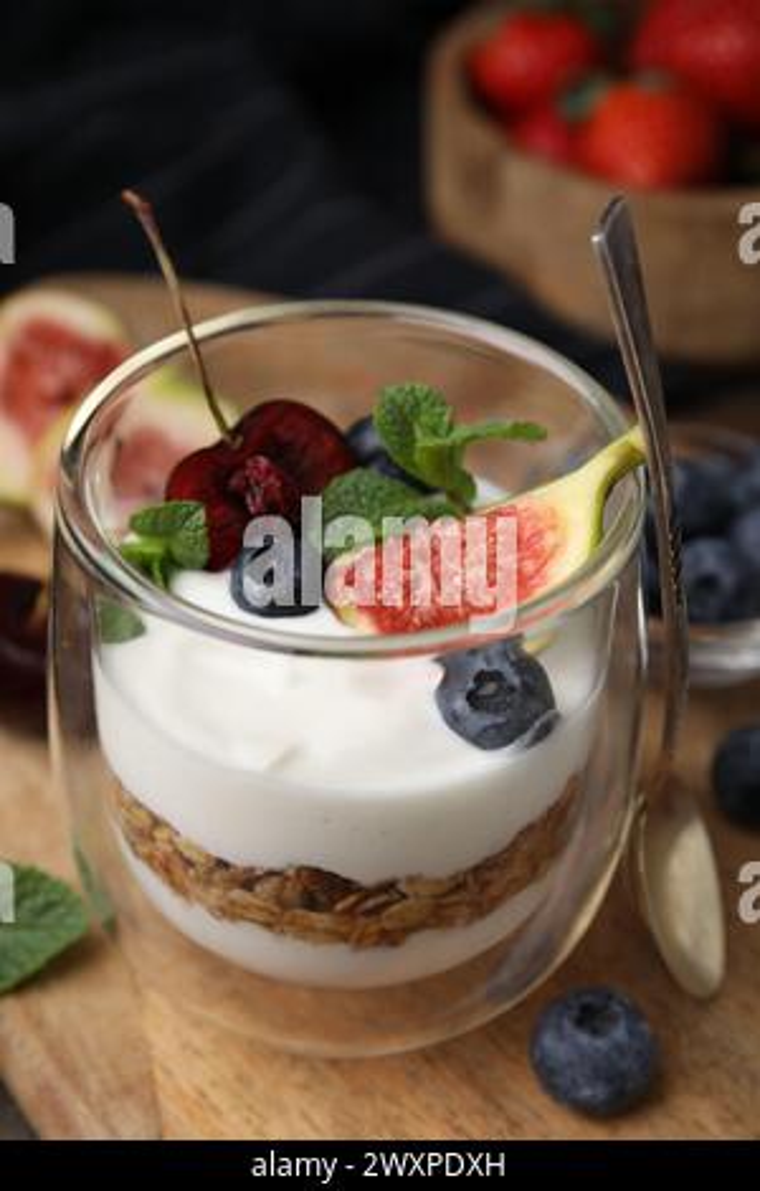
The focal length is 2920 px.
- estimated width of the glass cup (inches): 3.3
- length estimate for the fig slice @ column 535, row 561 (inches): 1.9
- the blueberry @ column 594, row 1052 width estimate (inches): 0.7
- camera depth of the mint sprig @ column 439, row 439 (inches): 16.8
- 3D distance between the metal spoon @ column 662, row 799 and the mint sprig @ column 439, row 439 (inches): 3.0
